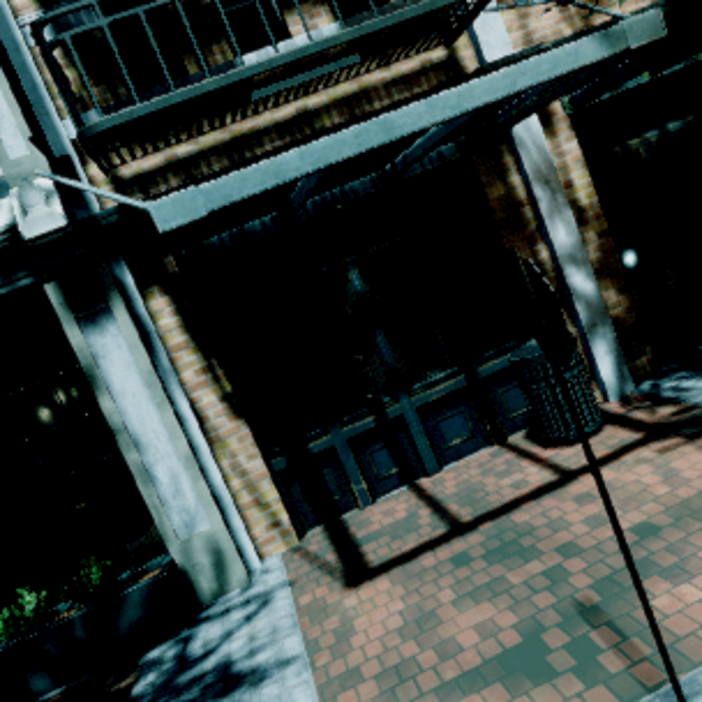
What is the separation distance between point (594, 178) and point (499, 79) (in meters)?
3.93

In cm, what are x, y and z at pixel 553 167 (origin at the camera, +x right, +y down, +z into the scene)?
(193, -174, 701)

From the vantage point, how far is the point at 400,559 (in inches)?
225

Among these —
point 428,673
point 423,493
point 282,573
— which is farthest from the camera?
point 423,493

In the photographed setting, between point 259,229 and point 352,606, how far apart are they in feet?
11.0

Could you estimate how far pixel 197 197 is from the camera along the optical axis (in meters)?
3.73

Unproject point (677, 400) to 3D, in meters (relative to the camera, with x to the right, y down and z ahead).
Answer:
(2.91, 0.44, 6.51)

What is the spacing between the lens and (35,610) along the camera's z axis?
19.2 ft

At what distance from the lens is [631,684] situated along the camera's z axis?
3.37 metres

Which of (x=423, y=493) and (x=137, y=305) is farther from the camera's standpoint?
(x=423, y=493)

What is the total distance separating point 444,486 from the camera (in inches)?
271

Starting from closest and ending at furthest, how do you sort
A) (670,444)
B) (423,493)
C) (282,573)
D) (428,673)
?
(428,673) → (670,444) → (282,573) → (423,493)

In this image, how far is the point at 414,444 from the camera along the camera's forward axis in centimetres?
723

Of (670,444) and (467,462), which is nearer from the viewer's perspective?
(670,444)

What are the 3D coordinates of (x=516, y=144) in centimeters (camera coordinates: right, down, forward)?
(156, -194, 694)

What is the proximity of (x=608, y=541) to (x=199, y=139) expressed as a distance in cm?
469

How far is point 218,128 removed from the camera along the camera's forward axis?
6542mm

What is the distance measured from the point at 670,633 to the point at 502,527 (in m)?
1.97

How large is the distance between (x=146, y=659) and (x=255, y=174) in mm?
4015

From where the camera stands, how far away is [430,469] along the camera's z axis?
725cm

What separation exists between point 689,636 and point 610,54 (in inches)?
121

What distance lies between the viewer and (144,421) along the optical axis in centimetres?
626

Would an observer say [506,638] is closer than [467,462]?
Yes
